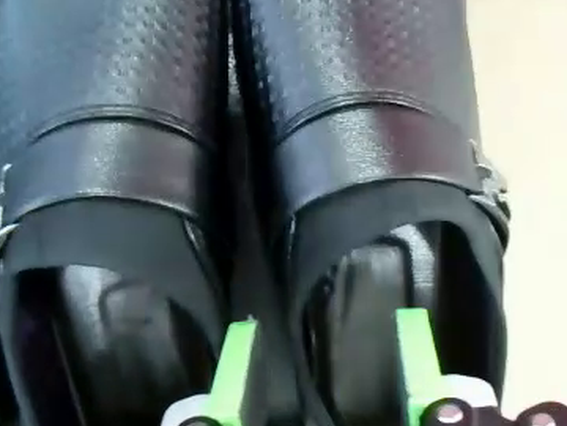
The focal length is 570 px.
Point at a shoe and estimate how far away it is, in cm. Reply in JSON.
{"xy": [381, 205], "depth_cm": 13.8}
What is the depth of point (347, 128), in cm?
14.6
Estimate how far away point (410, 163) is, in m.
0.142
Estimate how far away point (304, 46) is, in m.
0.156
